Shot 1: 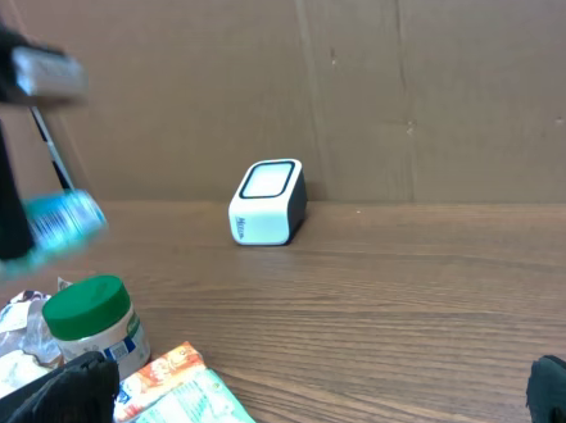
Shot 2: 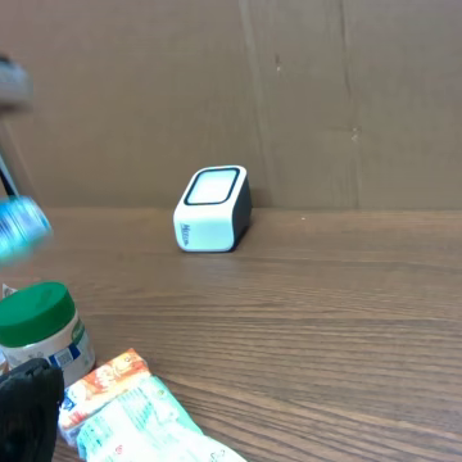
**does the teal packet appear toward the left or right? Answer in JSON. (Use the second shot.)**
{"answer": "left"}

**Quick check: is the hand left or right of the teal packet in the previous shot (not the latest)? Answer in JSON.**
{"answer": "right"}

